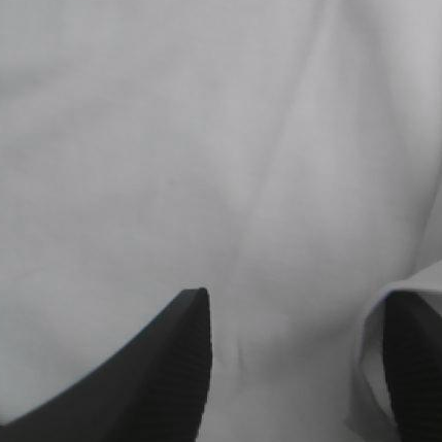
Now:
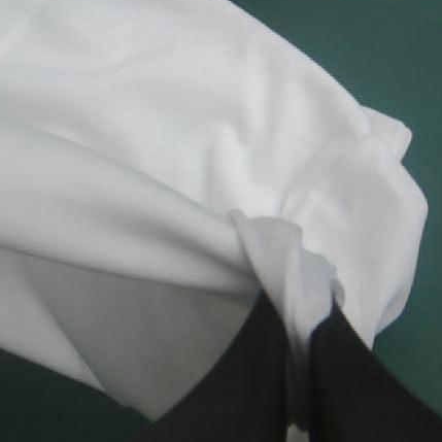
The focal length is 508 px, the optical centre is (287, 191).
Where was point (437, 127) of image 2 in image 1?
out of view
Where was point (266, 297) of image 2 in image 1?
on the gripper
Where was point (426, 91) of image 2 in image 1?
out of view
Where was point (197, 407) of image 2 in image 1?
on the gripper
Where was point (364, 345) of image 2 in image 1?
on the gripper
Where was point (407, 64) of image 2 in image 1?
out of view
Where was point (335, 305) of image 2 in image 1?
on the gripper
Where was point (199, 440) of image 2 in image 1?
on the gripper
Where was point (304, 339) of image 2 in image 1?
on the gripper
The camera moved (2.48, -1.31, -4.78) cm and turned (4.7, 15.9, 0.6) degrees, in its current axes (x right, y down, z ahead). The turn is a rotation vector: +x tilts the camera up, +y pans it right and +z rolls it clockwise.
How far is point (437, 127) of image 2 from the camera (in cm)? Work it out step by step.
Match in image 1: out of view, so can't triangulate
Depth by eye: about 23.8 cm
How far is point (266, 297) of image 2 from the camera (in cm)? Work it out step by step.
Match in image 1: it moves with the camera, so can't triangulate
Depth by eye: about 11.2 cm
